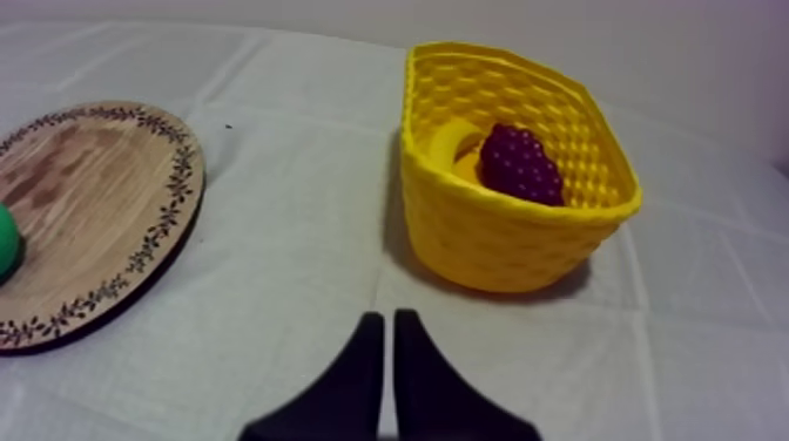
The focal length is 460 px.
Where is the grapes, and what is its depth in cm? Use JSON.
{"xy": [519, 162], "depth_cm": 38.8}
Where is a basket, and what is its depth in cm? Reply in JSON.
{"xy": [506, 236], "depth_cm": 27.5}
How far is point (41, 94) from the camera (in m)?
0.42
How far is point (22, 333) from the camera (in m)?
0.23
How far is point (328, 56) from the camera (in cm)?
55.9
